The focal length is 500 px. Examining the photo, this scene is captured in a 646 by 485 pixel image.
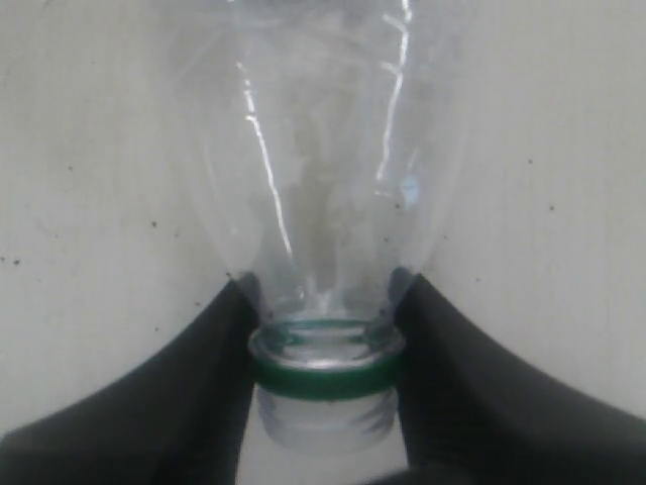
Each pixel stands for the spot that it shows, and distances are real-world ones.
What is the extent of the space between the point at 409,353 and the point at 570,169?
0.212ft

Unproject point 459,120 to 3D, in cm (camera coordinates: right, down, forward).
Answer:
(3.6, -2.6, 12.9)

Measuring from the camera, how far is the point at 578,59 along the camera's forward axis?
0.125 meters

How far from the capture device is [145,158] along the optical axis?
0.135 meters

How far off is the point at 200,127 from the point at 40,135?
4.3cm

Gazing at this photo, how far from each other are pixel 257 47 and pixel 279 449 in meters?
0.107

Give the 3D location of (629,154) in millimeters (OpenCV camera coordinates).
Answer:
(77, -16, 125)

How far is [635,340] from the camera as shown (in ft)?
0.416

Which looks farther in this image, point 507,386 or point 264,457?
point 264,457

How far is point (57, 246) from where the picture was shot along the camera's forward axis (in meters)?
0.136

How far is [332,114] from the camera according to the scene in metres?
0.130

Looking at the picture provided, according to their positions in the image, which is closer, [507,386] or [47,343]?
[507,386]

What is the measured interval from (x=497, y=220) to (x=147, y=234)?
92mm

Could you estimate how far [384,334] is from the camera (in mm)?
104

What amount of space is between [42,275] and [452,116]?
0.118 m

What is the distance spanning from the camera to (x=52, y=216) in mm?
136

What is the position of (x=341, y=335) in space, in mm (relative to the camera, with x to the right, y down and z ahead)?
(4, 24, 102)

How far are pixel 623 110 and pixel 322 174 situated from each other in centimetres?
7.7

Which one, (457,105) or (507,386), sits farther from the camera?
(457,105)

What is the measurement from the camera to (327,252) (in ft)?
0.425

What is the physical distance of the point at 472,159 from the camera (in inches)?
5.05
